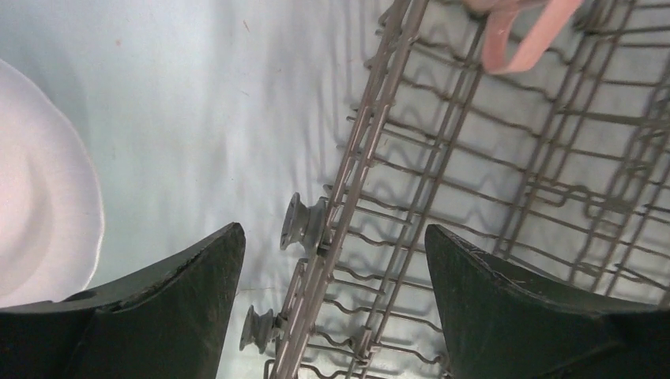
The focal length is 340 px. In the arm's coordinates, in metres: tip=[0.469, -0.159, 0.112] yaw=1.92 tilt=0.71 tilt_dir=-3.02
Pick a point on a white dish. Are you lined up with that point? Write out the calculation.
White dish: at (52, 219)
Going straight down, the gripper lands at: (307, 189)
Error right in the image ≈ -0.148 m
Error up in the image ≈ -0.007 m
Image right, in the arm's axes = (cos(yaw), sin(yaw)) = (cos(1.92), sin(1.92)) = (-0.342, 0.940)
Image up, in the arm's axes = (-sin(yaw), cos(yaw)) = (-0.940, -0.342)
Move = error right · image right + error up · image up = -0.148 · (-0.342, 0.940) + (-0.007) · (-0.940, -0.342) = (0.057, -0.137) m
Goal = tip + move = (0.469, -0.159) + (0.057, -0.137) = (0.526, -0.296) m
Distance to move = √(0.057² + (-0.137)²) = 0.148 m
Lined up (within 0.02 m)? 0.148 ≥ 0.02, so no
